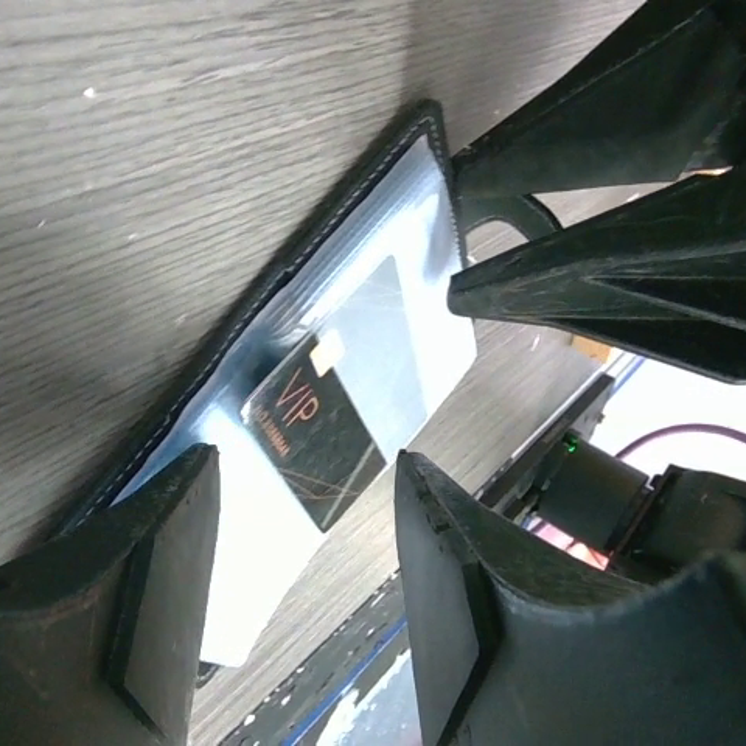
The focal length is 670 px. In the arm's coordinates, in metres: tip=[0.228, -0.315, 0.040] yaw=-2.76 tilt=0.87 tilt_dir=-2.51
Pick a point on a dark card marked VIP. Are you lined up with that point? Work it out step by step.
Dark card marked VIP: at (317, 435)
Where the gripper would land, going straight down: (255, 427)
Error right in the image ≈ 0.021 m
Error up in the image ≈ -0.017 m
Image right, in the arm's axes = (cos(yaw), sin(yaw)) = (cos(-2.76), sin(-2.76)) = (-0.928, -0.372)
Image up, in the arm's axes = (-sin(yaw), cos(yaw)) = (0.372, -0.928)
Move = error right × image right + error up × image up = 0.021 × (-0.928, -0.372) + (-0.017) × (0.372, -0.928) = (-0.026, 0.008) m
New position = tip + move = (0.228, -0.315) + (-0.026, 0.008) = (0.202, -0.307) m
Length of the move = √((-0.026)² + 0.008²) = 0.027 m
Lined up (within 0.02 m)? 0.027 ≥ 0.02, so no
